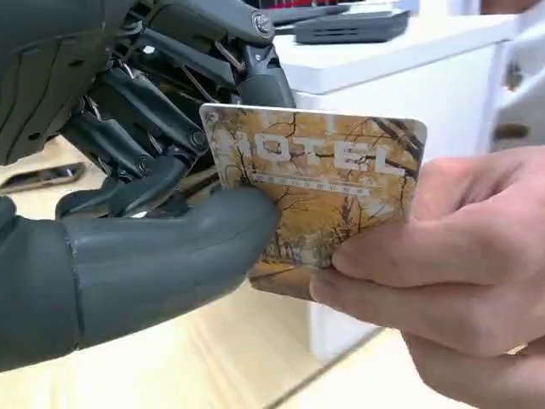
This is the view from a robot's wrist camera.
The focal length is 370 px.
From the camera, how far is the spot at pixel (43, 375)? about 33.2 centimetres
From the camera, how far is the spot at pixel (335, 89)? about 20.4 centimetres
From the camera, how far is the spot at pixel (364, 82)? about 21.5 centimetres
